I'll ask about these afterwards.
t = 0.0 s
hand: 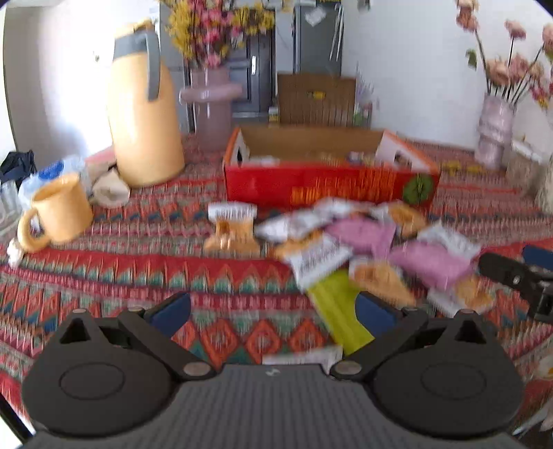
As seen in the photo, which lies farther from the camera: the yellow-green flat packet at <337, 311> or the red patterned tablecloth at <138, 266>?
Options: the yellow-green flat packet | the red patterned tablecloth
the red patterned tablecloth
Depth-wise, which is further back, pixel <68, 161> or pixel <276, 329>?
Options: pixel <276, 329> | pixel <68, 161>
pixel <68, 161>
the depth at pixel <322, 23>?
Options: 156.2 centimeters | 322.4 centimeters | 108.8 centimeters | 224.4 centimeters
224.4 centimeters
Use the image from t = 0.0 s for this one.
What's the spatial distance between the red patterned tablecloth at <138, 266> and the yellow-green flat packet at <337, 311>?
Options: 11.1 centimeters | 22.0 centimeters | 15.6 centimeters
22.0 centimeters
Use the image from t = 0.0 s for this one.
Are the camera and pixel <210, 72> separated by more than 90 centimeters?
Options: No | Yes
No
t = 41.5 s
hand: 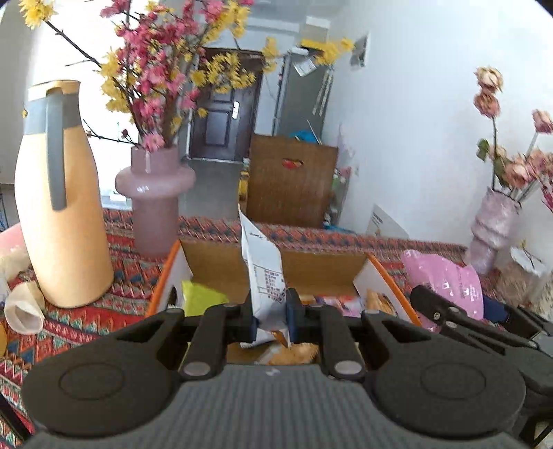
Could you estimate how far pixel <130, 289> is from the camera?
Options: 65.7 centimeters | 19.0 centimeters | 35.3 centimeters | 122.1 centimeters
35.3 centimeters
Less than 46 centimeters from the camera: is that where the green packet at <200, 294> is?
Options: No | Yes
Yes
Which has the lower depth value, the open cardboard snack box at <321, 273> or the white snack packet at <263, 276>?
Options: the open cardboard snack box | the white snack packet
the white snack packet
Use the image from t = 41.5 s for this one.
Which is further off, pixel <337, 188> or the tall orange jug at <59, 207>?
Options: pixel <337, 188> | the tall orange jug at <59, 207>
pixel <337, 188>
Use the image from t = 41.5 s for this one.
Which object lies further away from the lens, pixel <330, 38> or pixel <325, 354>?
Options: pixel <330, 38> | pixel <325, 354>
pixel <330, 38>
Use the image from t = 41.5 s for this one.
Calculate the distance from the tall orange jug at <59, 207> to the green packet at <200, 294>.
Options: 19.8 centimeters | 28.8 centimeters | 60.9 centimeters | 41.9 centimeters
19.8 centimeters
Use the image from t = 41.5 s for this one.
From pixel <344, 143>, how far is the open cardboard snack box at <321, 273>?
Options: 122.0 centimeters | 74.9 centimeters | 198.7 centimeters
198.7 centimeters
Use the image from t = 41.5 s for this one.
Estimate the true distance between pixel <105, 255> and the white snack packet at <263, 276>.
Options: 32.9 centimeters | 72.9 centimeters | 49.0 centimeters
32.9 centimeters
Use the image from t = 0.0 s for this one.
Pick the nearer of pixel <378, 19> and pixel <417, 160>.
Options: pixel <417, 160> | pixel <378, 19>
pixel <417, 160>
